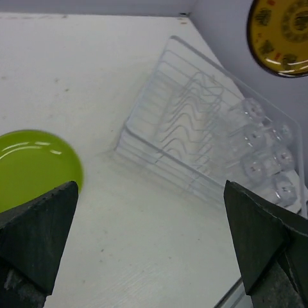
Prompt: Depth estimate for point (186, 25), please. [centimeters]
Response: It's about 81.8 centimeters away.

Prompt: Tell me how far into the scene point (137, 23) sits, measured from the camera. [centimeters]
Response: I'd estimate 70.4 centimeters.

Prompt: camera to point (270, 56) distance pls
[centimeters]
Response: 34.4 centimeters.

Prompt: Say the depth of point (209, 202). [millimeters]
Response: Around 535 millimeters.

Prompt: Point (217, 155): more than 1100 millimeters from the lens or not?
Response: No.

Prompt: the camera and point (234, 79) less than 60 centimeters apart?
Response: No.

